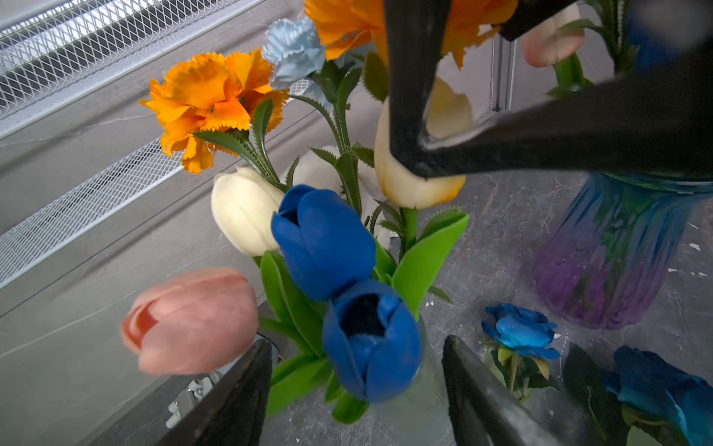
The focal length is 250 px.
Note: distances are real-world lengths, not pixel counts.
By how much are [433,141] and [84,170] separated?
41.1 centimetres

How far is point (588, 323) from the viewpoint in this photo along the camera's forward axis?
0.28 meters

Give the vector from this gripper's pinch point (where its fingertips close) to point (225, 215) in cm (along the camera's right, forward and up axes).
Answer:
(-6.5, 2.9, 4.9)

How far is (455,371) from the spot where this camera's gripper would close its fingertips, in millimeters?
35

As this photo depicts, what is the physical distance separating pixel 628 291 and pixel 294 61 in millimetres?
351

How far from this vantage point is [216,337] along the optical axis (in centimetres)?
9.7

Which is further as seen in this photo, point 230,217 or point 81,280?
point 81,280

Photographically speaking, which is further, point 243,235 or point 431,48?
point 243,235

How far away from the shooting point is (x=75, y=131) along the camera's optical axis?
10.87 inches

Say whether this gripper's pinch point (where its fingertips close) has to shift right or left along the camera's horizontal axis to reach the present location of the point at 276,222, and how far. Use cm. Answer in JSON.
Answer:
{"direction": "left", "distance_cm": 2.9}

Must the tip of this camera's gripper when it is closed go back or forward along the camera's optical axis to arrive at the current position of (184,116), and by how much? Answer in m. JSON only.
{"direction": "forward", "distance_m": 0.040}

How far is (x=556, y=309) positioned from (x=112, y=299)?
0.61 metres

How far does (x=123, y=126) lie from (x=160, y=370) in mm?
327

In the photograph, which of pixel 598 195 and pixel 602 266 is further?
pixel 602 266

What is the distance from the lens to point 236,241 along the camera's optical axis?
0.13 meters

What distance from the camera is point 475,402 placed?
71 mm

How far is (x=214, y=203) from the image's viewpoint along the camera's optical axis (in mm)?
126

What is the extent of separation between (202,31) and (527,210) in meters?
0.52

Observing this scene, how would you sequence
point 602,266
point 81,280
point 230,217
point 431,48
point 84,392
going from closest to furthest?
point 431,48
point 230,217
point 602,266
point 81,280
point 84,392

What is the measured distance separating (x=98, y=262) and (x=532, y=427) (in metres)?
0.49

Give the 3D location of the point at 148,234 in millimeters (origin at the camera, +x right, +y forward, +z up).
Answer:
(-299, 359, -28)

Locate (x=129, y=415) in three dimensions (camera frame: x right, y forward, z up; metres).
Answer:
(-0.380, 0.418, -0.318)

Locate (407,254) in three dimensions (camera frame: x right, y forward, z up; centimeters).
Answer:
(2.7, 12.9, -2.0)

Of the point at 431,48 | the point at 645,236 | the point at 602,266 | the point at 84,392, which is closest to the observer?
the point at 431,48

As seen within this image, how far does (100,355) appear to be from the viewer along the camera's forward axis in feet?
1.29

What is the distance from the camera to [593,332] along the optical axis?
0.954 feet

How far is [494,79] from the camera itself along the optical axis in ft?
2.01
